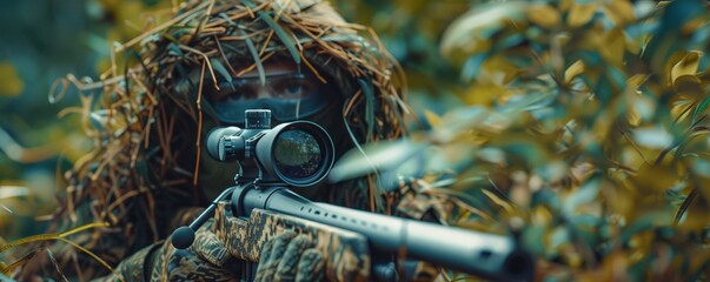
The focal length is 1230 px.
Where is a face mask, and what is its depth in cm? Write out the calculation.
Location: (270, 98)
Endpoints: (208, 101), (338, 94)
Size in pixels = √((338 - 208)² + (101 - 94)²) = 130 px
Physical size ≈ 15.5 cm
Distance from the camera = focal length · physical size / size in pixels = 1230 · 15.5 / 130 = 146.7 cm
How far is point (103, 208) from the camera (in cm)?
160.0
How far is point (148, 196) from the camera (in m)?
1.59
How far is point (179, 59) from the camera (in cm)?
149.4
